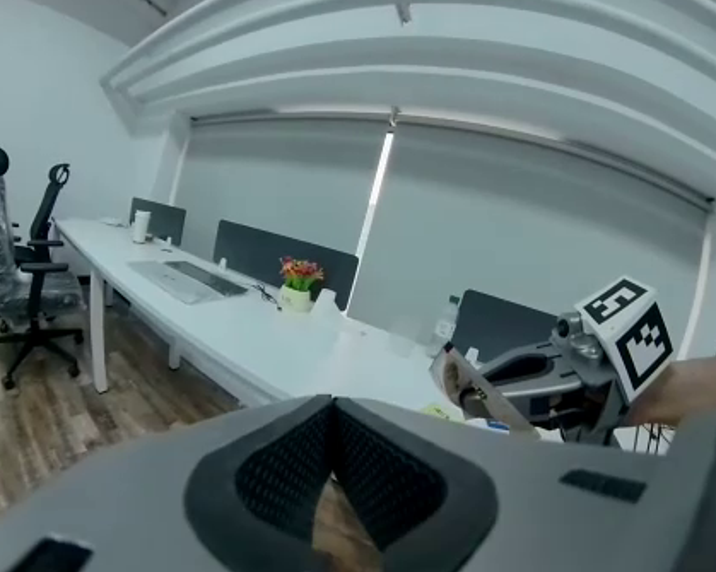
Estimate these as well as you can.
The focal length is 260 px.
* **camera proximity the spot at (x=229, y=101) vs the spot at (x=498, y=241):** the spot at (x=498, y=241)
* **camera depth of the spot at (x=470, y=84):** 91.3 cm
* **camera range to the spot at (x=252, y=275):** 115.9 cm
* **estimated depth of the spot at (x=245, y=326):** 67.5 cm
